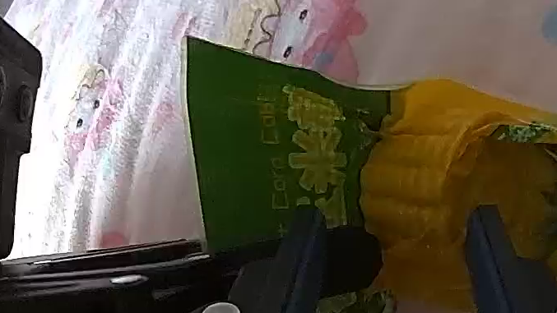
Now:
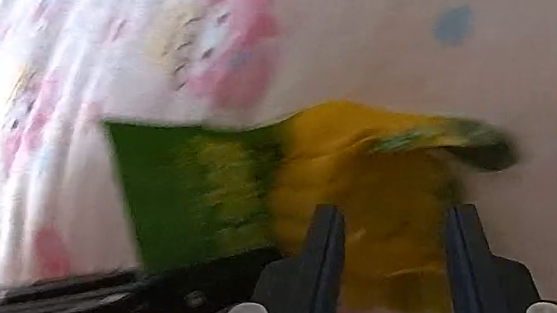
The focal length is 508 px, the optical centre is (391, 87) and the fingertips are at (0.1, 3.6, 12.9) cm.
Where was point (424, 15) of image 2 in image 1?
[529, 10]
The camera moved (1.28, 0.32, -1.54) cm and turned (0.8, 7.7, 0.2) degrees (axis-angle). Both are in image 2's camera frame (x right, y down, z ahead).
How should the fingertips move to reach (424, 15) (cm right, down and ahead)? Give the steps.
Match in image 1: (529, 10)
Lens distortion: too large to triangulate
Depth by eye ~ 20.4 cm
Right of the camera = (x - centre x) * depth / focal length = (424 - 391) * 20.4 / 508 = 1.3 cm
Down from the camera = (y - centre y) * depth / focal length = (15 - 87) * 20.4 / 508 = -2.9 cm
From the fingertips = (right, down, depth) - fingertips = (1.3, -2.9, 20.4) - (0.1, 3.6, 12.9) = (1.2, -6.5, 7.5) cm
Would the fingertips close on that exact spot? no
